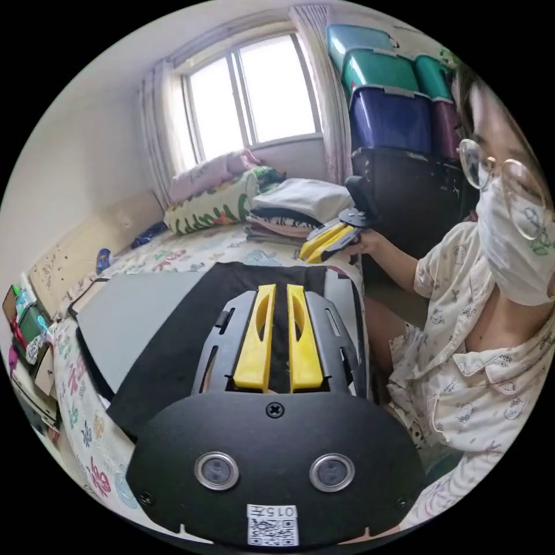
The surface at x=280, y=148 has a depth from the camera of 191.6 centimetres.
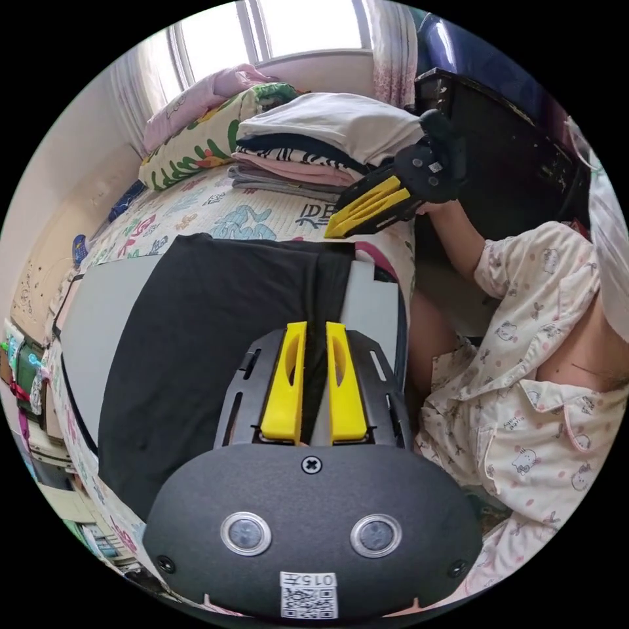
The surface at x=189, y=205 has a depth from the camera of 72.4 centimetres.
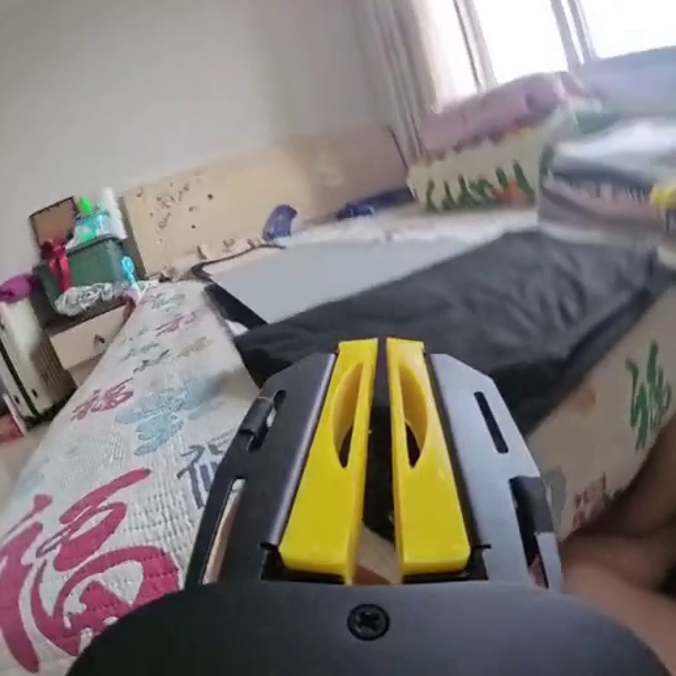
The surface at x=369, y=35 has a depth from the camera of 369.5 centimetres.
